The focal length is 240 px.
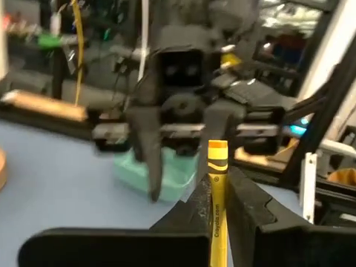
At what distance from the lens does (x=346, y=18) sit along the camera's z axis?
2.599m

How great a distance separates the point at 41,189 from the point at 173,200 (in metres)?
0.216

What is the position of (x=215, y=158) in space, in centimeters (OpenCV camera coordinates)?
(1.6, 1.0, 10.0)

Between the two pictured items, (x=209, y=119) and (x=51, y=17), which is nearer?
(x=209, y=119)

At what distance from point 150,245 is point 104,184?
16.78 inches

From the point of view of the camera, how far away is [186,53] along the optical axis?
0.629 ft

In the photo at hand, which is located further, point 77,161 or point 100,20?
point 100,20

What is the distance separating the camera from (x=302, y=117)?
47.7 cm

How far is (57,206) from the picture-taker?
36.8 cm

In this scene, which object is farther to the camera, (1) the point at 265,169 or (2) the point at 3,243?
(1) the point at 265,169

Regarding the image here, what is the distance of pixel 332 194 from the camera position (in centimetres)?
55.7

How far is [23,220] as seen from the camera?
334mm

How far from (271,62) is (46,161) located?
3325 millimetres

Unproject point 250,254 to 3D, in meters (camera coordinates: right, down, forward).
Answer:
(0.019, 0.032, 0.061)

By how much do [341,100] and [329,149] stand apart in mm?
818

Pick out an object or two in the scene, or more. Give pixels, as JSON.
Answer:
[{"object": "yellow crayon", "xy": [217, 194]}]

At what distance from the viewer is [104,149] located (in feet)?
0.820

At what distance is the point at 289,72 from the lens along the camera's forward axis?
3.118 m
